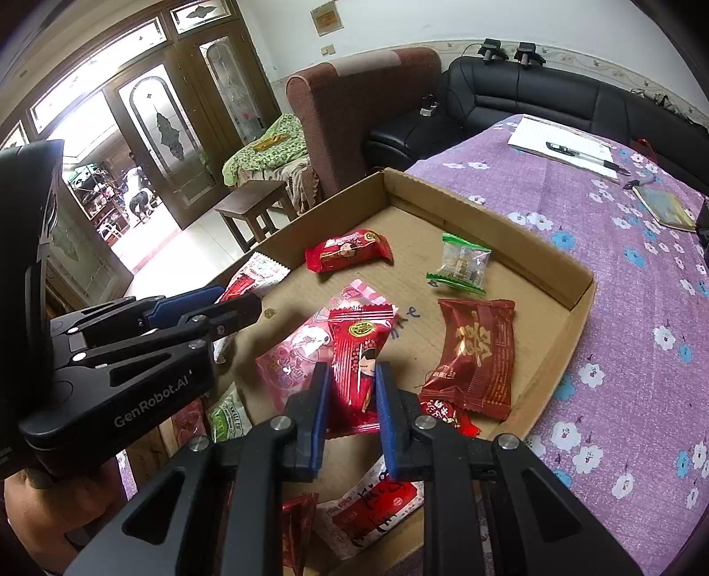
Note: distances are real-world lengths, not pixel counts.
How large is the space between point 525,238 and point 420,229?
9.4 cm

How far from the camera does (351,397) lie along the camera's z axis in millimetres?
106

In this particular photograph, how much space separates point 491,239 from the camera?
0.180m

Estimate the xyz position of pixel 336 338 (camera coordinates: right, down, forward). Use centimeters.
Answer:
(-0.8, 1.9, 12.9)

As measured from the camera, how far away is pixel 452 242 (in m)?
0.189

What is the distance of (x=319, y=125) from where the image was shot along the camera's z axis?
989 mm

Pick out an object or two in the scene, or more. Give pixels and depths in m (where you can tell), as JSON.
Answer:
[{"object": "clear green-edged packet", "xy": [463, 264]}, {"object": "red figure packet", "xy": [348, 251], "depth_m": 0.201}, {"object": "dark red packet", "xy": [477, 355], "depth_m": 0.127}, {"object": "pink cartoon packet", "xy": [293, 355], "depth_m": 0.156}, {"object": "pen", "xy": [585, 156]}, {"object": "small red candy packet", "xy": [359, 350], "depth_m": 0.122}]

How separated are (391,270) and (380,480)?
145 mm

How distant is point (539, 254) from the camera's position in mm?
149

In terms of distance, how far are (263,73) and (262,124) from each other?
0.652m

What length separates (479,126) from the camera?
3.447 ft

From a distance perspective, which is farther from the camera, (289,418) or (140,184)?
(140,184)

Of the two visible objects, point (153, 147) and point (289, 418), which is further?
point (153, 147)

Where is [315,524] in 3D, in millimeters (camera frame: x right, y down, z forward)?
(-18, 111, 99)

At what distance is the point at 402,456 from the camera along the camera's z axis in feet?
0.209

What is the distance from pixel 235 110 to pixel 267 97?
40.7 centimetres

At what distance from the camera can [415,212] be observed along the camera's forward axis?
23.5 centimetres

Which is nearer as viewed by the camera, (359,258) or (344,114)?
(359,258)
